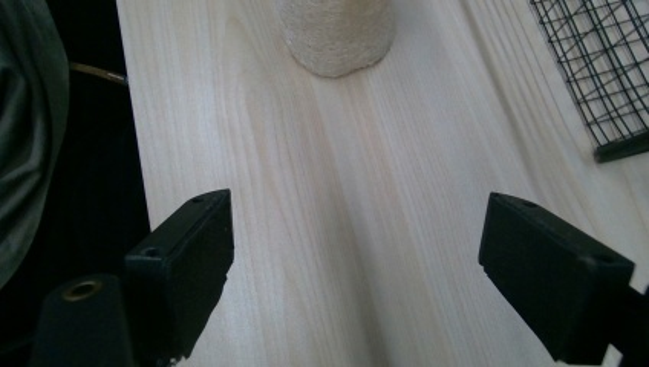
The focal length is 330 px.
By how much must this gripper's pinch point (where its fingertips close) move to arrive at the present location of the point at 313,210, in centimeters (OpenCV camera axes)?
(-1.4, 0.6, 6.5)

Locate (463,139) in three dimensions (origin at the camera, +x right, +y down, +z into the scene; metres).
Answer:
(0.076, -0.024, 0.181)

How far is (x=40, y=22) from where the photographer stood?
304mm

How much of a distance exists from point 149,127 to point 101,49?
208mm

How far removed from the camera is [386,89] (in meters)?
0.19

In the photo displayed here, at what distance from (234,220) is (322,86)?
0.09 metres

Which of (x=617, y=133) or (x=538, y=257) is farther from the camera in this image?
(x=617, y=133)

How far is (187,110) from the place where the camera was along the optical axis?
193 mm

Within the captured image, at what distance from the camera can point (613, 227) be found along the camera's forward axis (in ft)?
0.55

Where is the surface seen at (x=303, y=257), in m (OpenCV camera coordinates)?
(-0.010, 0.038, 0.173)

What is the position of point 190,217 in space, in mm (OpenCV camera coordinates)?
(-32, 8, 80)

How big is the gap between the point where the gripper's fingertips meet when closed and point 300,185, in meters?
0.07

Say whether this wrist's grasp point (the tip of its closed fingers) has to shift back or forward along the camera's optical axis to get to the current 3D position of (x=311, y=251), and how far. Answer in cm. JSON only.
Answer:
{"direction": "forward", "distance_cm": 6.1}

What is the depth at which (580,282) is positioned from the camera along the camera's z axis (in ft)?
0.21

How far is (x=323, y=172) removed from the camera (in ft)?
0.59

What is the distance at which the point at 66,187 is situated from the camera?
0.28 m

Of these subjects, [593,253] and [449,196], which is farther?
[449,196]

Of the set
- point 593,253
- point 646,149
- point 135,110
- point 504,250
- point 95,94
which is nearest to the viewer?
point 593,253

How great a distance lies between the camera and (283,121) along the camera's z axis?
0.19m

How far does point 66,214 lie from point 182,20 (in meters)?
0.19

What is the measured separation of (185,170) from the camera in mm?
186

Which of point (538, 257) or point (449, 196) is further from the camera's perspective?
point (449, 196)

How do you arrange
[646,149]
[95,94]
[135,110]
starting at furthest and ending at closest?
[95,94]
[135,110]
[646,149]

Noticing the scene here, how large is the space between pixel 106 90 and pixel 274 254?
0.867ft

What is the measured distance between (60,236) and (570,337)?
33.3 centimetres

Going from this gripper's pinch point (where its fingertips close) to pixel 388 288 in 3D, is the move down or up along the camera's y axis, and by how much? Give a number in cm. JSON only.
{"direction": "down", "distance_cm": 4.4}
